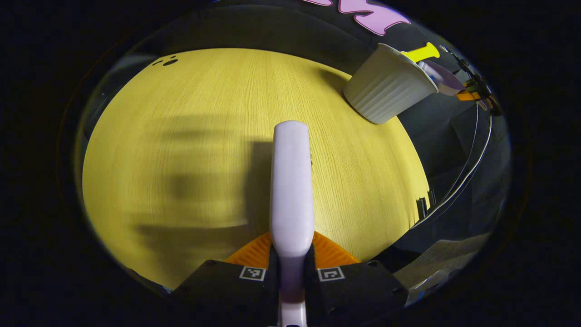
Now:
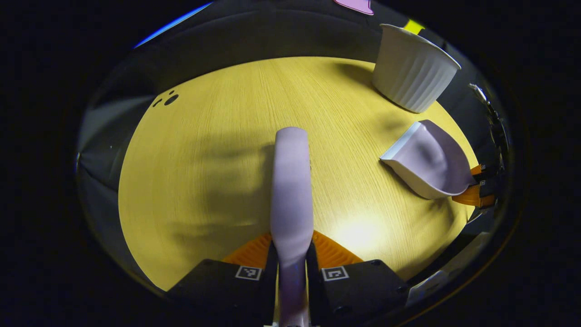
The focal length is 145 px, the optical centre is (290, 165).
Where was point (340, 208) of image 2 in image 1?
hidden
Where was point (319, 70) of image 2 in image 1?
[302, 70]
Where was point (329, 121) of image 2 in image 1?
[293, 111]
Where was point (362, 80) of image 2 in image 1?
[336, 87]
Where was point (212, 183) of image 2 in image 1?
[182, 137]
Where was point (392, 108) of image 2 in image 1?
[353, 115]
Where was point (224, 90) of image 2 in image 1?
[216, 67]
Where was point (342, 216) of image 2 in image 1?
hidden
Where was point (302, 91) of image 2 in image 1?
[280, 83]
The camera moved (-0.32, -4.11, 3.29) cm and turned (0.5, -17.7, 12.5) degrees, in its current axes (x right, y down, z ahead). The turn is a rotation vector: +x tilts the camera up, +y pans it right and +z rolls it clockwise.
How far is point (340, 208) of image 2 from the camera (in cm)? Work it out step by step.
In image 1: hidden, so can't triangulate
Depth by eye ~ 14.7 cm
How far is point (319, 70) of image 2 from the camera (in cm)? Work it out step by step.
In image 1: (302, 70)
Lens distortion: too large to triangulate
Depth by eye ~ 28.1 cm
